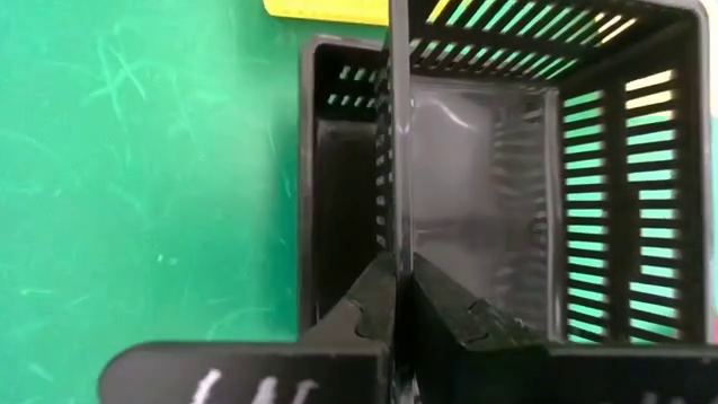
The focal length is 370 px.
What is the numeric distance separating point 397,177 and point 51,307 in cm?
16.2

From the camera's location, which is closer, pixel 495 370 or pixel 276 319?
pixel 495 370

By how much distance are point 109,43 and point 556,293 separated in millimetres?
234

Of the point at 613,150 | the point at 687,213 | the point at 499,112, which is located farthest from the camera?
the point at 499,112

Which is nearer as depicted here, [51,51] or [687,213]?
[687,213]

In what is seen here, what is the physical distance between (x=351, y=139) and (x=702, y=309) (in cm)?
14.9

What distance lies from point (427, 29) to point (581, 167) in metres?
0.094

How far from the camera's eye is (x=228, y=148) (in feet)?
0.580

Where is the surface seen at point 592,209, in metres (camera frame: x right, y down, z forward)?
(0.102, 0.003, 0.159)

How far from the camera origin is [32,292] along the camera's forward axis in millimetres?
153

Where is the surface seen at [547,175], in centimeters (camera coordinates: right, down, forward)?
(9.1, -1.3, 17.5)

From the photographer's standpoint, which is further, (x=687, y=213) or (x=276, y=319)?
(x=276, y=319)

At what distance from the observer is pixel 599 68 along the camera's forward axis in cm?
15.6

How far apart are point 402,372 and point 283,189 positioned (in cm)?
11.8

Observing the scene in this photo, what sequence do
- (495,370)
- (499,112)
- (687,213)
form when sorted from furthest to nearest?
(499,112)
(687,213)
(495,370)

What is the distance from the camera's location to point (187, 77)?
0.173 m

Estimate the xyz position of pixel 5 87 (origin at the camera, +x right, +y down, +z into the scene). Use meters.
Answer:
(-0.147, -0.048, 0.153)

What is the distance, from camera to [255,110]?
18.1cm

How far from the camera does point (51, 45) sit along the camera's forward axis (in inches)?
6.22

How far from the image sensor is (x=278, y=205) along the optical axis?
0.183 meters

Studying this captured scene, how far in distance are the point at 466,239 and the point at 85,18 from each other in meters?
0.196

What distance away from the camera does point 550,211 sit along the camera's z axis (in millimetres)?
174

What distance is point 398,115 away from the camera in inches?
3.74
